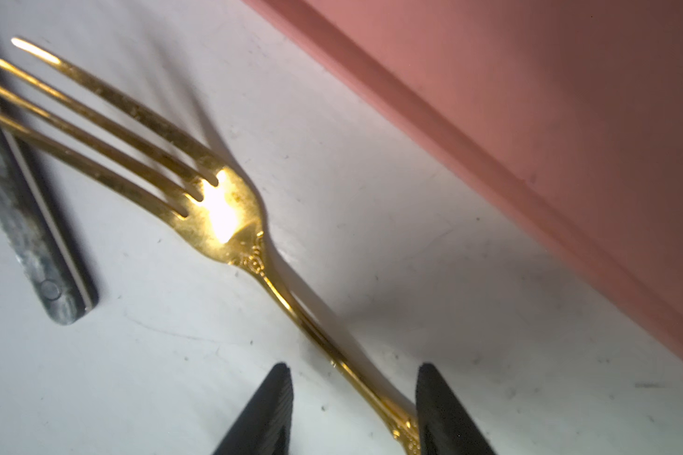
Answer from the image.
jaw tips to the pink tray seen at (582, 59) forward along the gripper's axis ... 2.7 cm
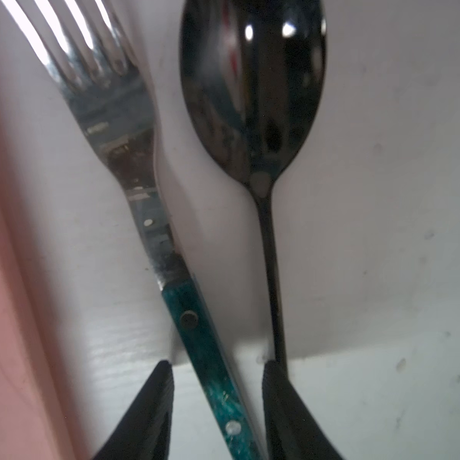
jaw tips to the silver fork forward along the gripper's axis ... 2.3 cm
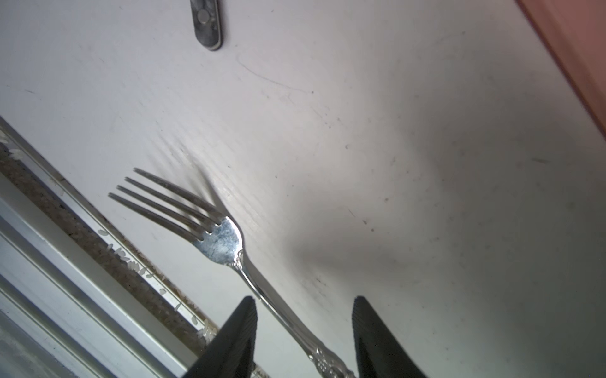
jaw tips to the silver fork forward along the gripper's axis ... 3.9 cm
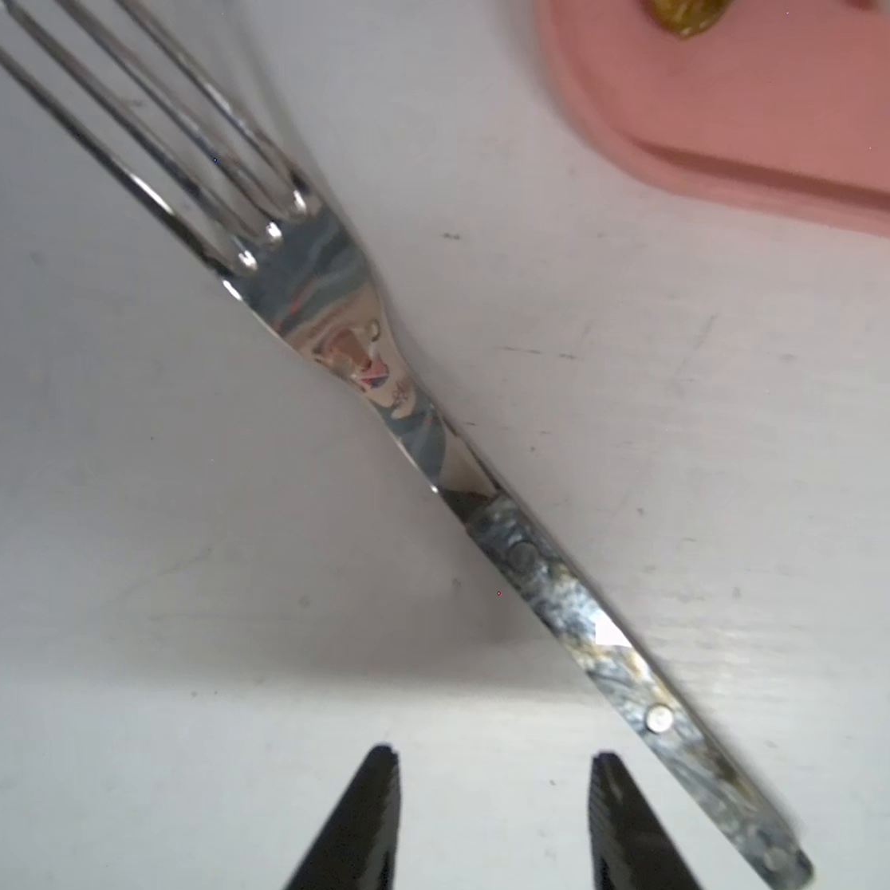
jaw tips to the pink tray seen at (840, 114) forward along the gripper's axis ... 5.7 cm
